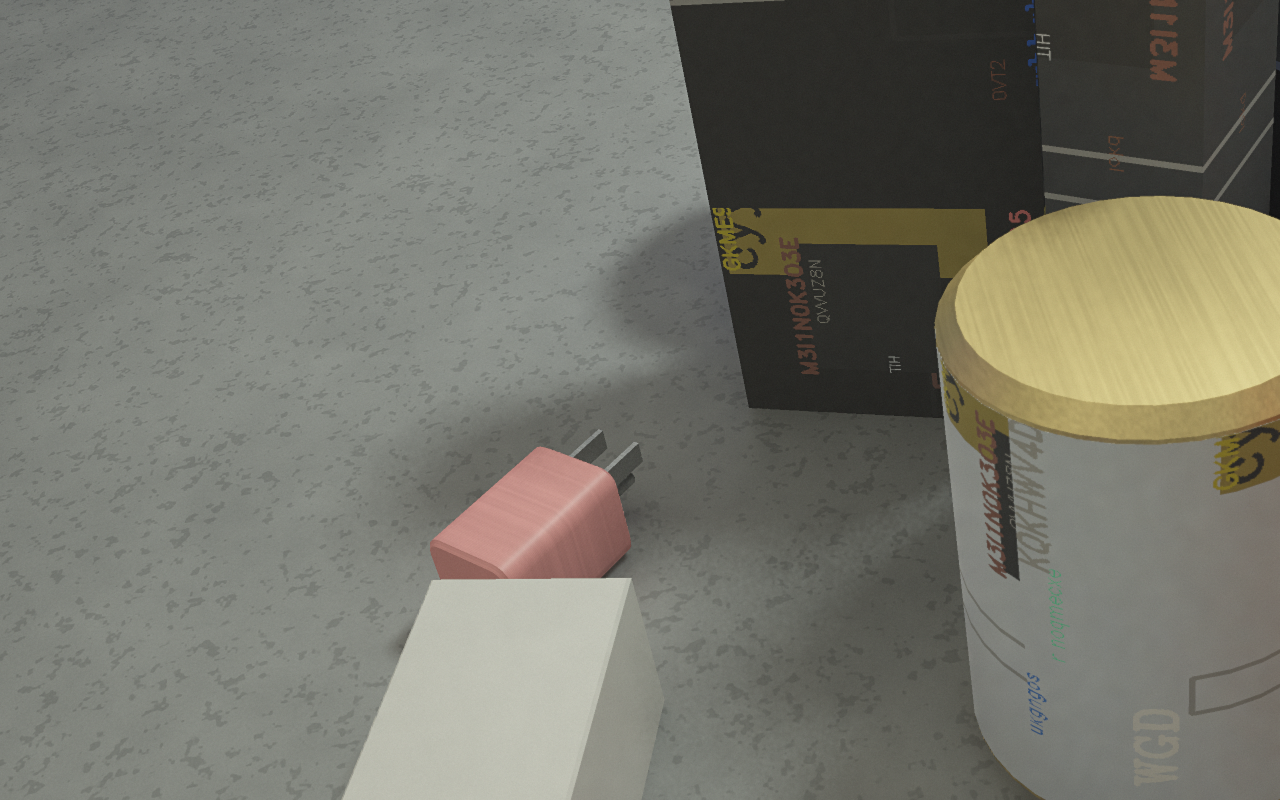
[INFO] farther object (the point at (1224, 471) | the point at (367, 694)): The point at (367, 694).
[INFO] the plug at (544, 519) camera distance: 39.3 cm.
[INFO] the point at (741, 19) depth from viewpoint: 38.3 cm.
[INFO] the point at (814, 20) z distance from camera: 37.6 cm.
[INFO] the point at (758, 182) observed depth: 41.0 cm.
[INFO] line length the point at (741, 19) to the plug at (544, 519): 13.2 cm.
[INFO] measured depth of the point at (26, 313): 59.6 cm.
